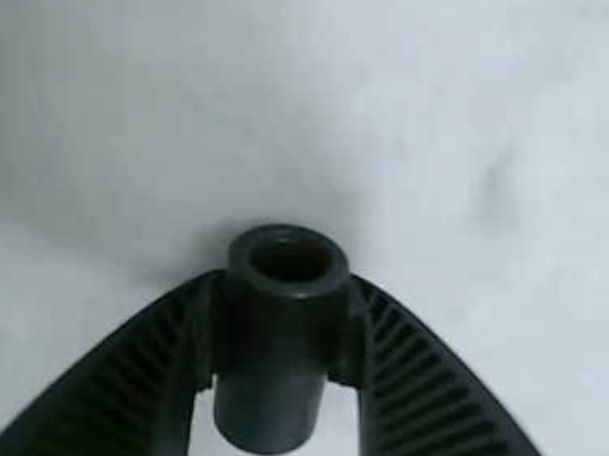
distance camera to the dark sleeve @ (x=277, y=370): 0.120 meters
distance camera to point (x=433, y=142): 0.108 meters
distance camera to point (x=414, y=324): 0.113 meters
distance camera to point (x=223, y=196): 0.116 meters
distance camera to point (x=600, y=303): 0.123 meters
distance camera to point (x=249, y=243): 0.118 meters
